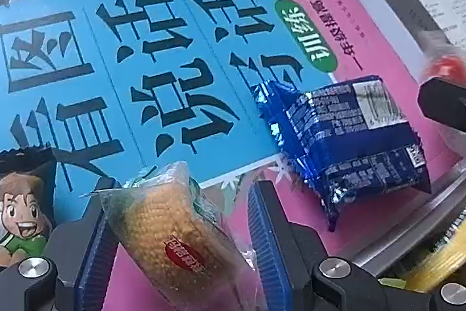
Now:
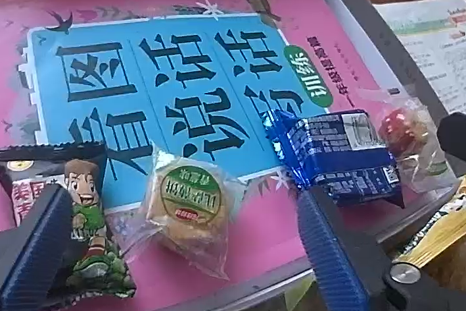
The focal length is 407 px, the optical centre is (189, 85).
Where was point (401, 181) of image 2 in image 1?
[426, 163]
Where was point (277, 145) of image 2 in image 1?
[274, 128]
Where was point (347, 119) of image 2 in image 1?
[360, 89]
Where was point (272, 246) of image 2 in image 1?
hidden
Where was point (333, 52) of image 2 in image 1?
[333, 5]
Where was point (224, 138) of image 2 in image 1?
[207, 122]
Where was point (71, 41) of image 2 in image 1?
[12, 16]
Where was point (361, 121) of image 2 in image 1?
[377, 91]
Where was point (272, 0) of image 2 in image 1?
out of view
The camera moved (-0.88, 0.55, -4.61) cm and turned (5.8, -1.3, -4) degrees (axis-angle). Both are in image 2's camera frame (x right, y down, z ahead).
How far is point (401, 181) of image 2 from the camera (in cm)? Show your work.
In image 1: (426, 163)
Lens distortion: too large to triangulate
Estimated depth ≈ 20.0 cm
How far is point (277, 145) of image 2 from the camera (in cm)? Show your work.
In image 1: (274, 128)
Lens distortion: small
With the camera's turn undone = (274, 128) rotated by (-5.8, 1.3, 4) degrees = (280, 177)
Parallax in y = 177 − 145 = 32 px
Pixels from centre = 177 − 85 = 92 px
Depth = (focal length × move down − pixels from centre × move ahead) / parallax = (407 × 0.55 − 92 × (-4.61)) / 32 = (223.85 − (-424.12)) / 32 = 647.97 / 32 = 20.2 cm
